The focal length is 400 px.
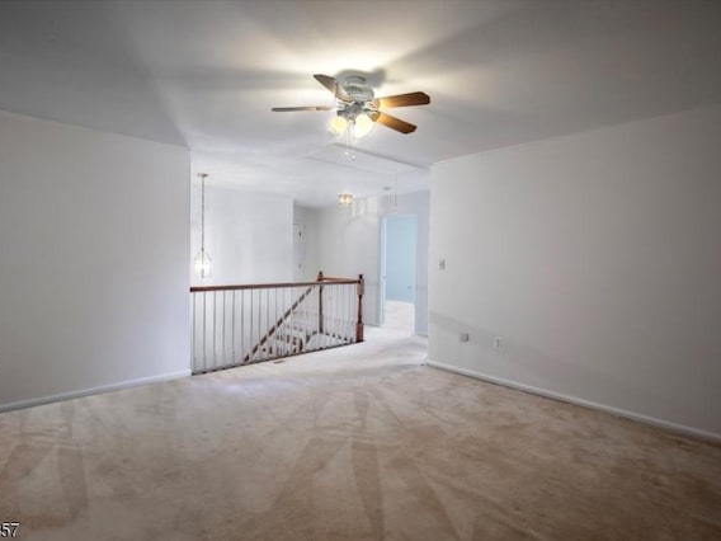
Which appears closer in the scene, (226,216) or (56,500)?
(56,500)

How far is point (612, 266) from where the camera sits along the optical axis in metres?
3.36

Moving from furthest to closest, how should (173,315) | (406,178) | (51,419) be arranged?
(406,178)
(173,315)
(51,419)

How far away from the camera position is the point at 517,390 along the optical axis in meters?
3.92

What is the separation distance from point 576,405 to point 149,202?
443 centimetres

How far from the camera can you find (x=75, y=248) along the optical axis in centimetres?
345

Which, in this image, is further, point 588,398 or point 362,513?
point 588,398

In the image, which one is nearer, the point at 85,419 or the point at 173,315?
the point at 85,419

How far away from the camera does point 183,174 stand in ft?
13.4

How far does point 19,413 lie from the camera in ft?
10.1

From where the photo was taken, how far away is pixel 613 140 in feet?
10.9

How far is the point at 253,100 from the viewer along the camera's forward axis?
2.88 meters

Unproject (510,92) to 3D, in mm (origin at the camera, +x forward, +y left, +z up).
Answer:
(2711, -1027, 1219)

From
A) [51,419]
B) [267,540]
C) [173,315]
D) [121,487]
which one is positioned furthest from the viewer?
[173,315]

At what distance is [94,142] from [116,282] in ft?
4.15

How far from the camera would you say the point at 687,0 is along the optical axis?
1.76m

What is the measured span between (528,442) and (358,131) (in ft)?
8.02

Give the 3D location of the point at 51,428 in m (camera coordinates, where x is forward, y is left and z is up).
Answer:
(2.83, 2.23, -1.14)

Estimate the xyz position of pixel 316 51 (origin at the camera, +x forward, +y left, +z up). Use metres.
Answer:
(2.19, 0.24, 1.22)

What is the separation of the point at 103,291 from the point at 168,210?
985 millimetres

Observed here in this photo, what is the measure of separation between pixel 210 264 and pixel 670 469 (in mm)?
6485

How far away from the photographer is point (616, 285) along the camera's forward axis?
335cm

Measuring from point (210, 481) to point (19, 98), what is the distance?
294cm
